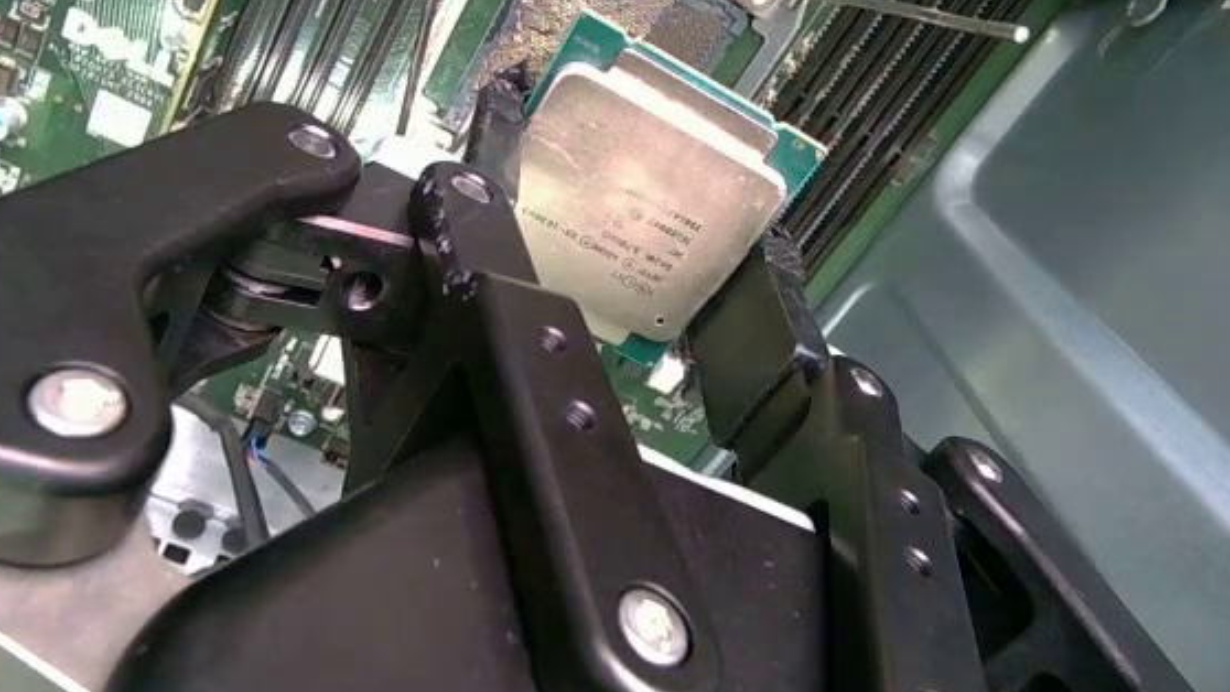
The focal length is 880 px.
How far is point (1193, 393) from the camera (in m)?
0.143
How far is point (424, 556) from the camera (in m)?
0.067
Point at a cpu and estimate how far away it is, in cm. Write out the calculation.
Pixel: (649, 188)
Endpoints: (523, 130), (742, 257)
Span in pixels = √((742 - 523)² + (257 - 130)²) = 253 px
Physical span ≈ 4.2 cm
Distance = focal length · physical span / span in pixels = 880 · 4.2 / 253 = 14.6 cm
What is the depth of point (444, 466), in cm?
7.7
